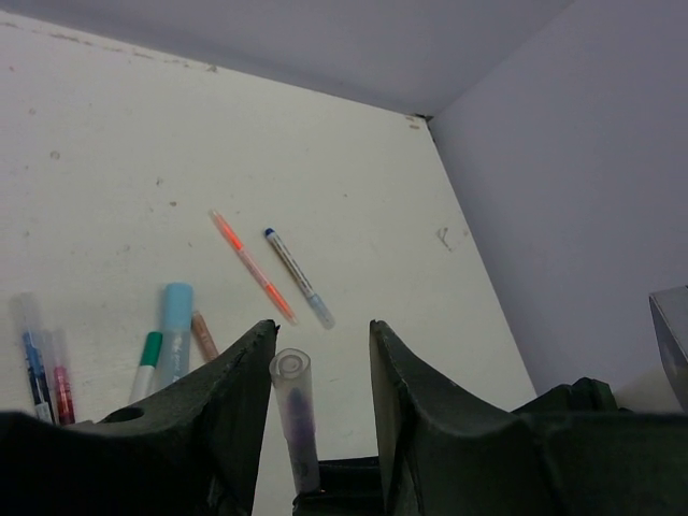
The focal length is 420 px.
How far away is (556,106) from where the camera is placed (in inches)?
28.01

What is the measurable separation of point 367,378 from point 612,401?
14.26 inches

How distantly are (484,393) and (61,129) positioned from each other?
61.3 centimetres

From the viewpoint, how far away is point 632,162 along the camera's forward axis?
63.3 cm

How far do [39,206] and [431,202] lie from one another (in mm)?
563

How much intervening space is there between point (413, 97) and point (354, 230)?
36.3cm

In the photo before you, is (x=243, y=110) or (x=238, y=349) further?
(x=243, y=110)

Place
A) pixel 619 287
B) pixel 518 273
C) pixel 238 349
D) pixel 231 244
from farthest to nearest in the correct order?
pixel 518 273 → pixel 619 287 → pixel 231 244 → pixel 238 349

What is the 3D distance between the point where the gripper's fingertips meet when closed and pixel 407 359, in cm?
4.7

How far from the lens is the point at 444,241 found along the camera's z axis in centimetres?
71.5

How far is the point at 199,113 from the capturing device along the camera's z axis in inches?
19.64

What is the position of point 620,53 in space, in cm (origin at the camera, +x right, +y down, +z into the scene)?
(41.7, -32.1, 63.9)

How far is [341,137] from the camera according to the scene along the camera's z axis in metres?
0.651

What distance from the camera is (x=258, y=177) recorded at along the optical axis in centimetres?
51.6

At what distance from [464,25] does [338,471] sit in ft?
2.274

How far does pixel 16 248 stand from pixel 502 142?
74.5 cm

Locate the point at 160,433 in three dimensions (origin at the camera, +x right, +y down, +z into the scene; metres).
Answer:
(-0.028, 0.025, 0.061)

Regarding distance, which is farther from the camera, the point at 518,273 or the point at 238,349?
the point at 518,273

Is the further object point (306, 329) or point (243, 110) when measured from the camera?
point (243, 110)

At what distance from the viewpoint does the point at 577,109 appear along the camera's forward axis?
0.686 meters

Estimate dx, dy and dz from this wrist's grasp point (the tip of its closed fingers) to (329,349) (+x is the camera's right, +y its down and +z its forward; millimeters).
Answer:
(-16, 77, 332)

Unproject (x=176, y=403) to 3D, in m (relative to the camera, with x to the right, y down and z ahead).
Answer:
(-0.034, 0.027, 0.080)

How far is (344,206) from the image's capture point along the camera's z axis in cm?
59.3

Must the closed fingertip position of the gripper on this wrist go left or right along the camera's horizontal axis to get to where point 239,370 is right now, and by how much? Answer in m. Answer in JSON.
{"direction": "left", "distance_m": 0.018}

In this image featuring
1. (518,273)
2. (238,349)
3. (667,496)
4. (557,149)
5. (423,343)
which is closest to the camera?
(667,496)

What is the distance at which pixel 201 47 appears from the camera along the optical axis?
538 mm

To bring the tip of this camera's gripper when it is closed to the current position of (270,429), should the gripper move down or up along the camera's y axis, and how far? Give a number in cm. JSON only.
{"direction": "down", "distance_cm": 13.7}
